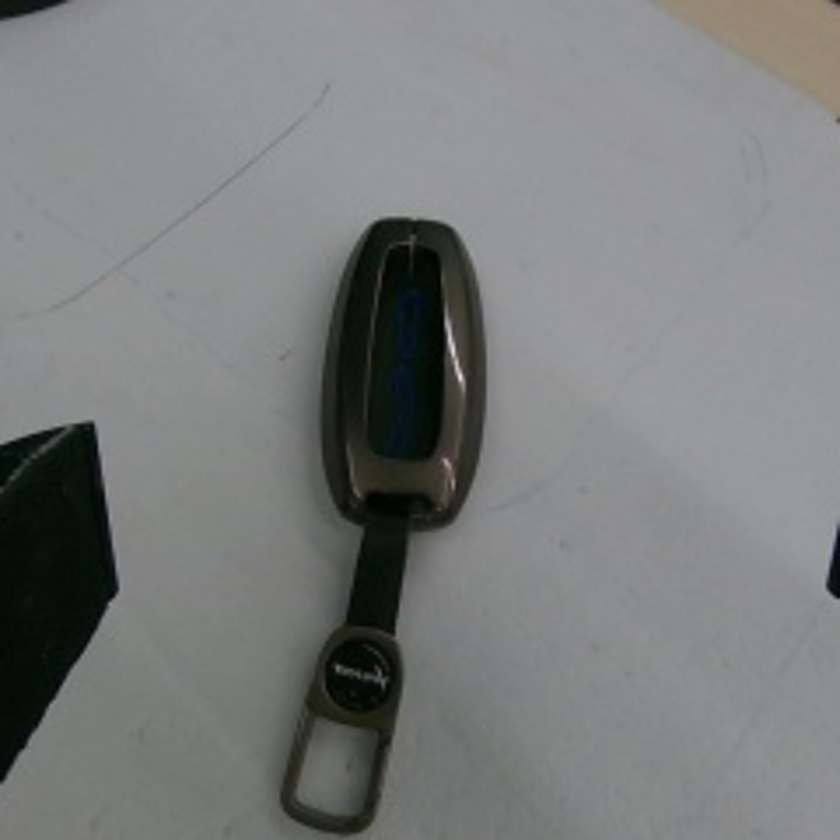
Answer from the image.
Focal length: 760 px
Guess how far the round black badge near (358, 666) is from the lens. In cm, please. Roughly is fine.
17 cm
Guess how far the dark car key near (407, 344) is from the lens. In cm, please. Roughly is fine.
19 cm
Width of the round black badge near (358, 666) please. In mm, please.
15 mm
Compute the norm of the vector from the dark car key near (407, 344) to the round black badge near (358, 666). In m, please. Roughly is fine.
0.08 m
